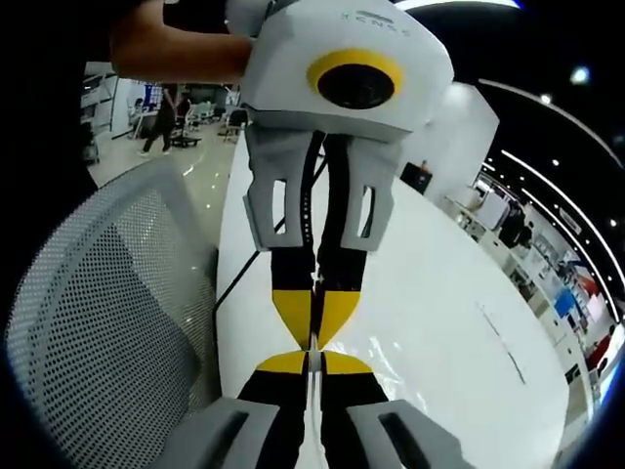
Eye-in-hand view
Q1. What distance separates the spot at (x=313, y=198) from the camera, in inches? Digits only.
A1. 22.4

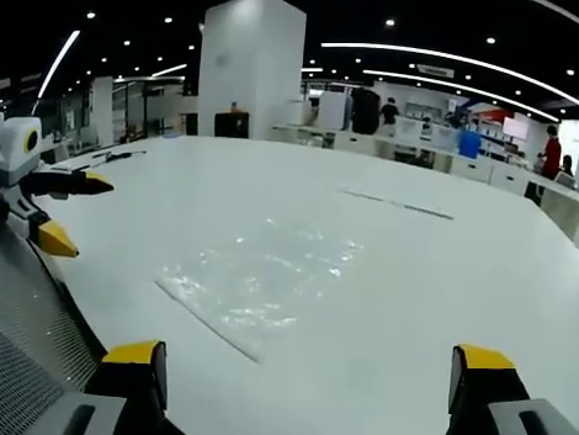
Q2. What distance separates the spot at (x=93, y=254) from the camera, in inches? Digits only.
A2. 12.5

